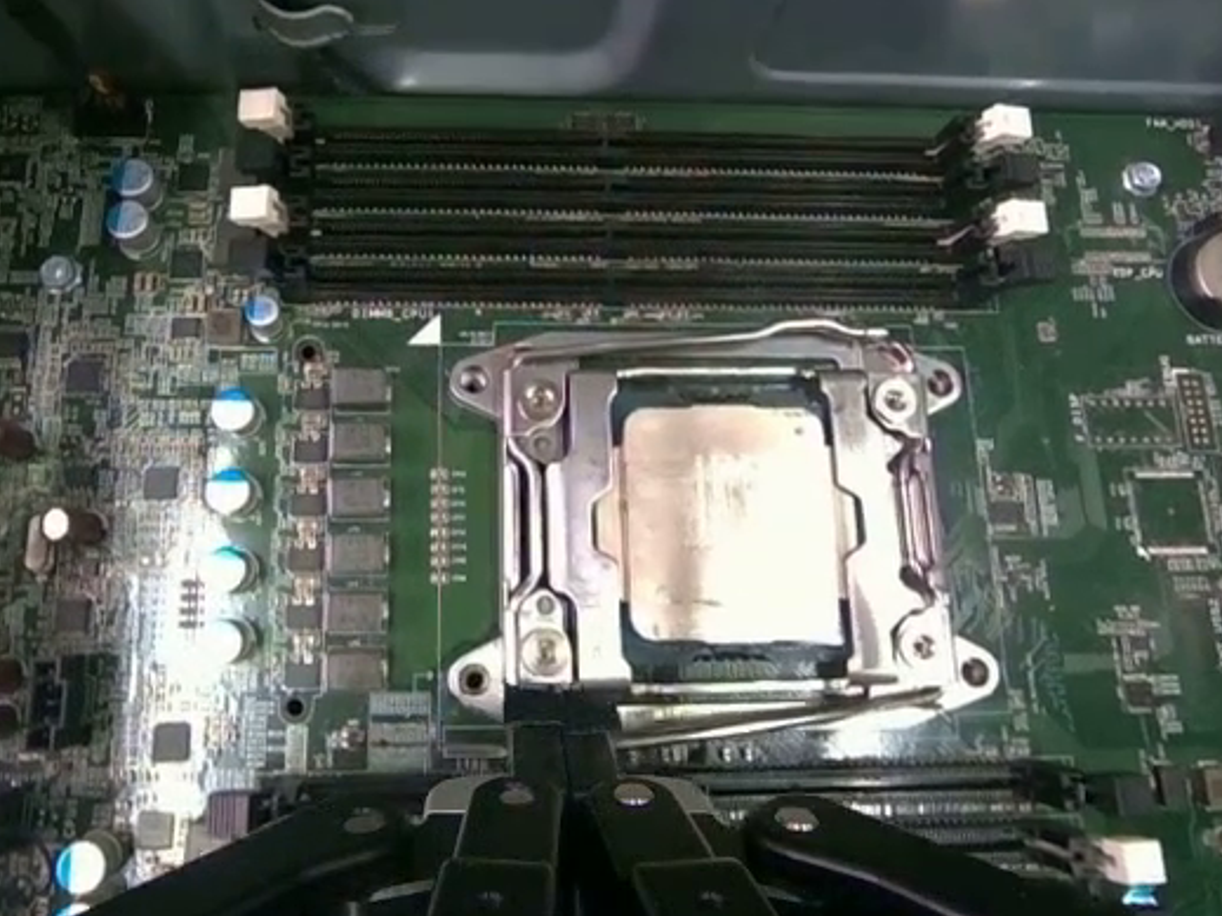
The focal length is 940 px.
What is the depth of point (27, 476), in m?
0.177
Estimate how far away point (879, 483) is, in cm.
17.9
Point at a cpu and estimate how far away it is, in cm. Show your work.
Location: (728, 519)
Opposite edges: (721, 403), (721, 644)
Size in pixels = 644 - 403 = 241 px
Actual size ~ 4.4 cm
Distance = focal length * actual size / size in pixels = 940 * 4.4 / 241 = 17.2 cm
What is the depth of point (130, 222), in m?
0.182
